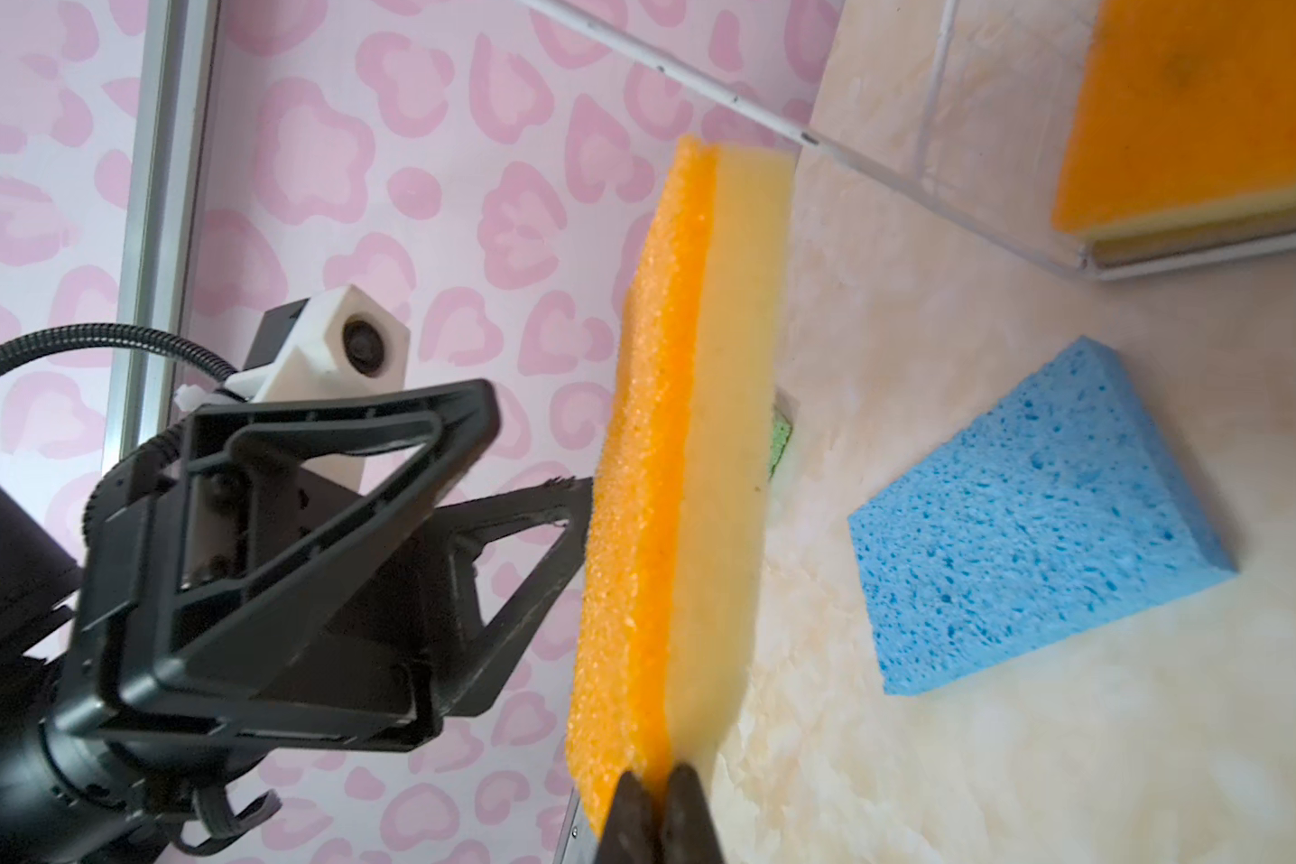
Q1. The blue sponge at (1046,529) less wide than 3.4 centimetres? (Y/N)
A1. N.

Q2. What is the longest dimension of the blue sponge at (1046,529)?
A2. 11.7 centimetres.

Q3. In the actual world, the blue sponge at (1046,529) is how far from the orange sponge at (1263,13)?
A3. 13.4 centimetres.

